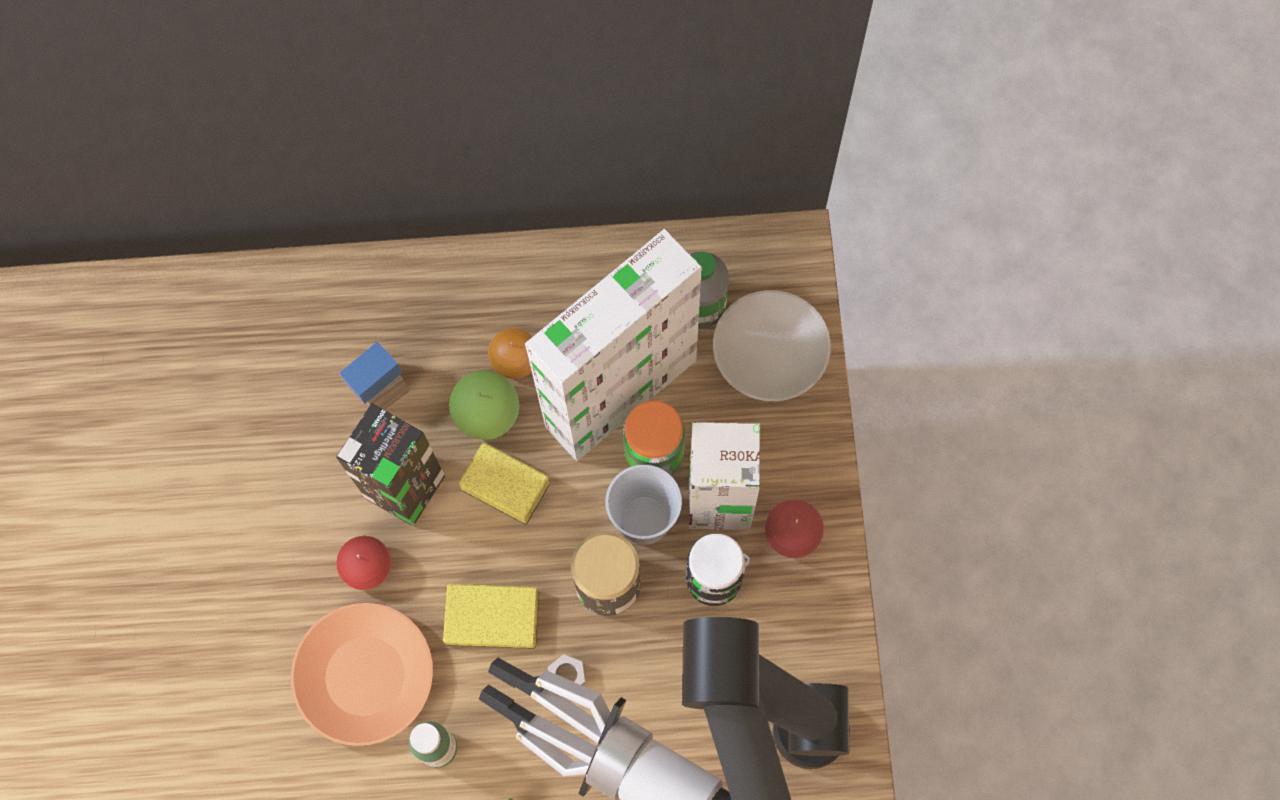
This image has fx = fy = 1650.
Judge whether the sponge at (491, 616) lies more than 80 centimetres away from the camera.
yep

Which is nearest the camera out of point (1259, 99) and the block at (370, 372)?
the block at (370, 372)

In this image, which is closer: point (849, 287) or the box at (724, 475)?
the box at (724, 475)

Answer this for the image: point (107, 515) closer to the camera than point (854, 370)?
yep

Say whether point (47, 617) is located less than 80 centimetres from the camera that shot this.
nope

